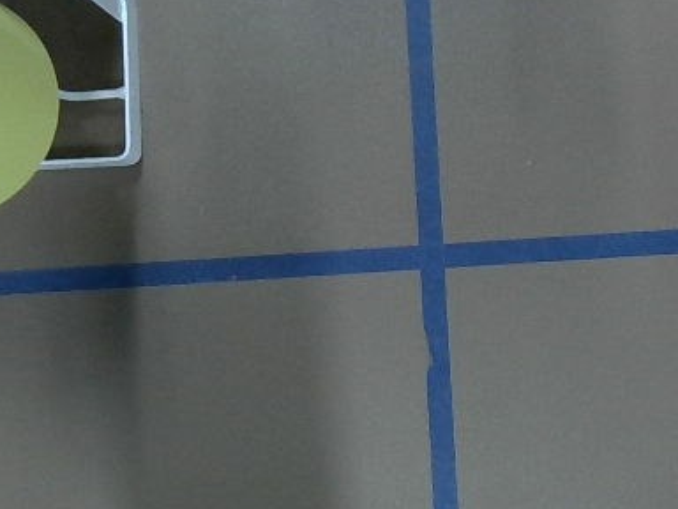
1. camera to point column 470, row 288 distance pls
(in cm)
Around 32.8 centimeters.
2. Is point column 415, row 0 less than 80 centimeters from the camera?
Yep.
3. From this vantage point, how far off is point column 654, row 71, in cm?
Its depth is about 32.1 centimeters.
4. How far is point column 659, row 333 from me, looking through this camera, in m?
I'd estimate 0.321 meters.
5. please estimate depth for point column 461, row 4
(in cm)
About 32.8 centimeters.
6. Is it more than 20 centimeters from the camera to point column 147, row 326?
Yep.
